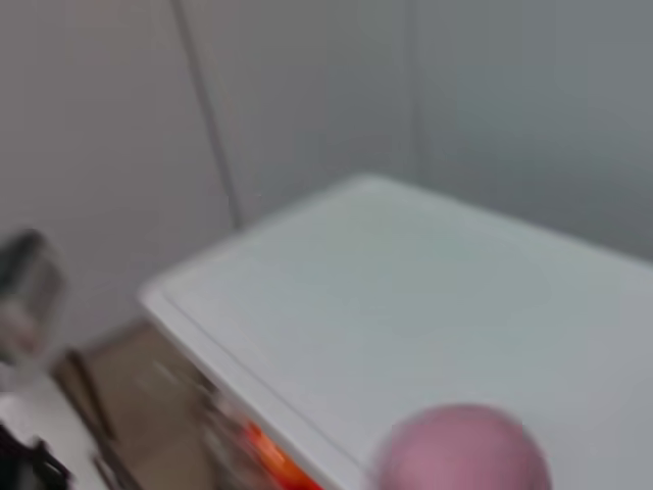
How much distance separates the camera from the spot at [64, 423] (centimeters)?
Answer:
59.7 centimeters.
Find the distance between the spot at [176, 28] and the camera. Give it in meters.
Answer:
0.801 meters.
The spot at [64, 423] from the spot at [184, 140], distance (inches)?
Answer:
17.2 inches.
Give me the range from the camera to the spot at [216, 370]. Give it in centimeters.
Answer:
38.8 centimeters.
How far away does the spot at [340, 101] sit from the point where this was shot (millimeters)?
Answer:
873 millimeters.
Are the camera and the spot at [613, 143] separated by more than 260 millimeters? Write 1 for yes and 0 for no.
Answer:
1
